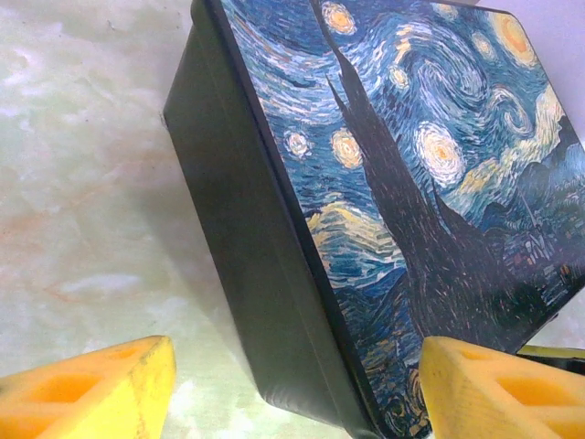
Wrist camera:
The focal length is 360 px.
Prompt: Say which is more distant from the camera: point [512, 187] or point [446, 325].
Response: point [512, 187]

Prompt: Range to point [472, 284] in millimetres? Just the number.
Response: 145

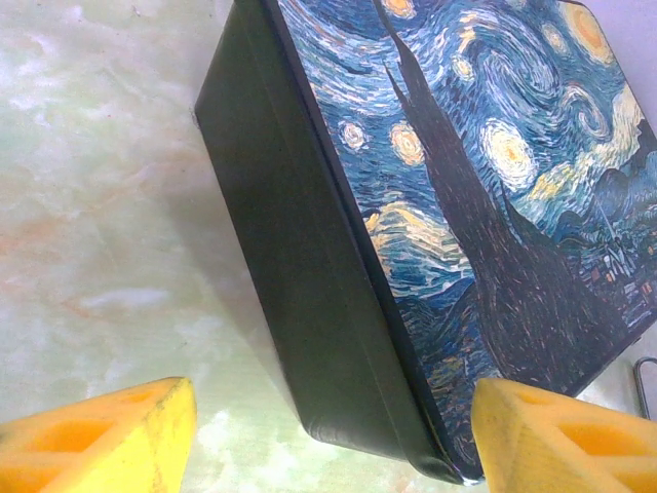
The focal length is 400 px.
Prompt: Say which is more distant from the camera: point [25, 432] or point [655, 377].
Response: point [655, 377]

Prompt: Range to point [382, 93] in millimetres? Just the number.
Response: 134

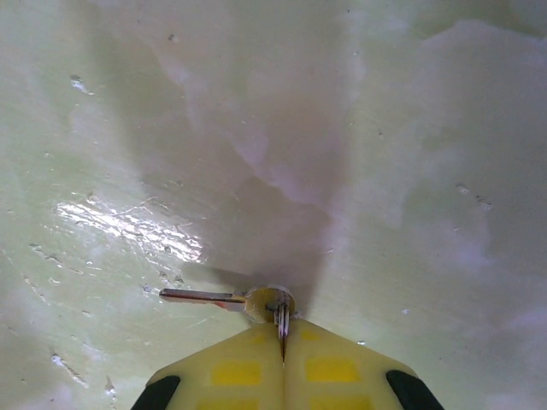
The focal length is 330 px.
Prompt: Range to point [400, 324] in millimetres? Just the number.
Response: 91

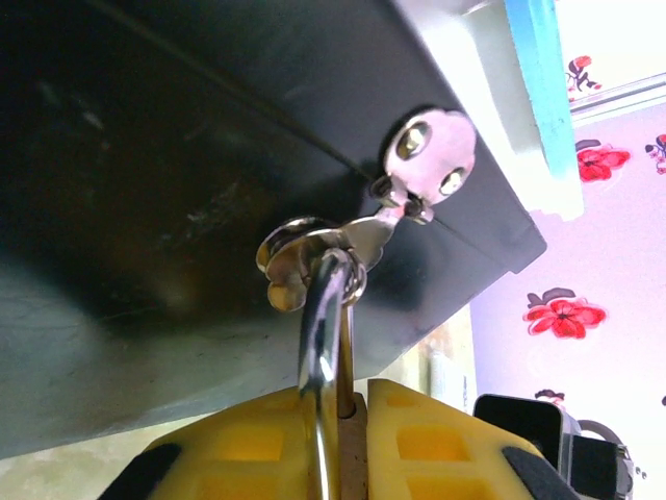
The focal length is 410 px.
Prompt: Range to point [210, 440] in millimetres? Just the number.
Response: 65

